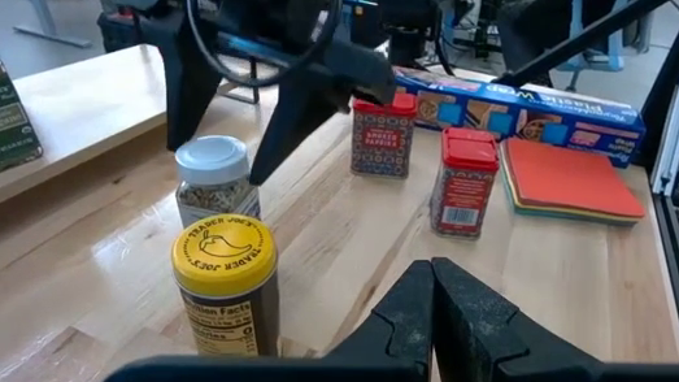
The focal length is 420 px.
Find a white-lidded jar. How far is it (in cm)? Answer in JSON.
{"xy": [216, 191], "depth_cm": 27.0}
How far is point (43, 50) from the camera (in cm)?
293.6
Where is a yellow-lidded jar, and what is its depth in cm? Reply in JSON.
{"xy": [223, 254], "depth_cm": 20.2}
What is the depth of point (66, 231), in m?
0.35
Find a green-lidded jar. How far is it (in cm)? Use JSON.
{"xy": [4, 146], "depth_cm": 33.4}
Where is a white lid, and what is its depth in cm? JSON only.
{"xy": [212, 157], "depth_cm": 26.8}
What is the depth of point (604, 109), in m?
0.54
